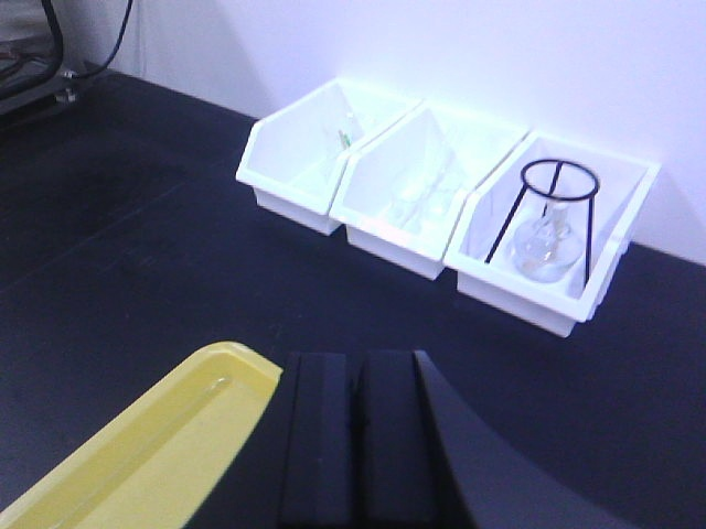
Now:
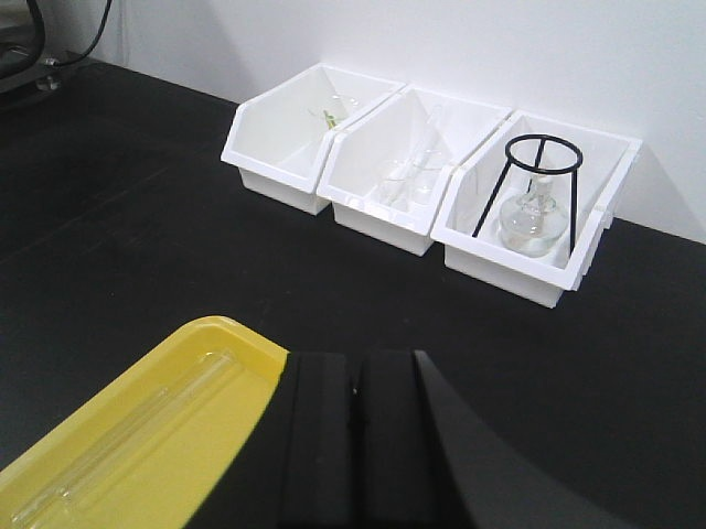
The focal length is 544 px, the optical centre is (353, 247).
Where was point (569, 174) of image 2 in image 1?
[586, 201]
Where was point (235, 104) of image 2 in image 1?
[252, 118]
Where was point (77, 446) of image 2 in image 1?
[90, 475]
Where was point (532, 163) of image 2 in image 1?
[547, 189]
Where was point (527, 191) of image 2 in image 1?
[542, 215]
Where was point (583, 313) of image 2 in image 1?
[597, 343]
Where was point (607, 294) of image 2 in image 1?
[623, 323]
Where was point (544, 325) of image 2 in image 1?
[556, 355]
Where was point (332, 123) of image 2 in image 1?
[347, 143]
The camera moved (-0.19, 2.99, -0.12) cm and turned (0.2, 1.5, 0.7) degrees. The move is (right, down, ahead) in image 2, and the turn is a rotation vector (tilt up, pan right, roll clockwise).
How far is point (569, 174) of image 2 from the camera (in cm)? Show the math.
In image 1: (586, 201)
Lens distortion: small
With the camera's turn undone = (586, 201) rotated by (-0.2, -1.5, -0.7) degrees = (569, 201)
Parallax in y = 201 − 174 = 27 px
Pixels from centre = 201 − 247 = -46 px
Depth = (focal length × move down − pixels from centre × move ahead) / parallax = (544 × 2.99 − (-46) × (-0.12)) / 27 = (1626.56 − 5.52) / 27 = 1621.04 / 27 = 60.0 cm
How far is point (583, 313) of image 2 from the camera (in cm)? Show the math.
In image 1: (597, 343)
Lens distortion: small
With the camera's turn undone = (597, 343) rotated by (-0.2, -1.5, -0.7) degrees = (581, 341)
Parallax in y = 341 − 313 = 28 px
Pixels from centre = 341 − 247 = 94 px
Depth = (focal length × move down − pixels from centre × move ahead) / parallax = (544 × 2.99 − 94 × (-0.12)) / 28 = (1626.56 − (-11.28)) / 28 = 1637.84 / 28 = 58.5 cm
